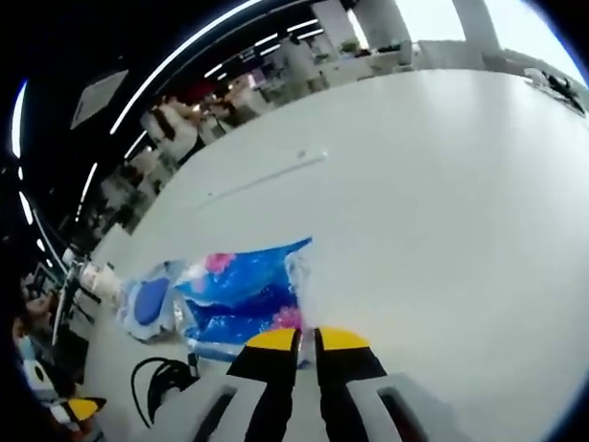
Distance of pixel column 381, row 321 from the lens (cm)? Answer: 11 cm
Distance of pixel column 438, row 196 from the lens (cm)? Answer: 15 cm
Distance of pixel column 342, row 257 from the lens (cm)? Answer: 16 cm
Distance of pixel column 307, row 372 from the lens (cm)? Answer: 11 cm
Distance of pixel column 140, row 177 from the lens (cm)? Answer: 310 cm
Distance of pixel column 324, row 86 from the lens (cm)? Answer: 229 cm
